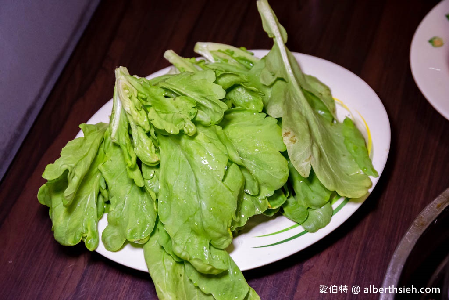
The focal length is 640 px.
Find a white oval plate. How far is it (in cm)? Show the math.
Pixel: (280, 227)
Opposite edges: (143, 270), (381, 104)
Size in pixels = sqrt((381 - 143)**2 + (270 - 104)**2) = 290 px
Actual size ~ 24.3 cm
Depth = focal length * actual size / size in pixels = 640 * 24.3 / 290 = 53.6 cm
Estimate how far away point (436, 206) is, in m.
0.451
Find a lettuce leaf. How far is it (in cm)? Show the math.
Pixel: (198, 195)
Opposite edges: (198, 125), (206, 272)
Size in pixels = sqrt((206 - 198)**2 + (272 - 125)**2) = 147 px
Actual size ~ 11.3 cm
Depth = focal length * actual size / size in pixels = 640 * 11.3 / 147 = 49.2 cm
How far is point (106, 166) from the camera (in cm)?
53.4
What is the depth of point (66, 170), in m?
0.518
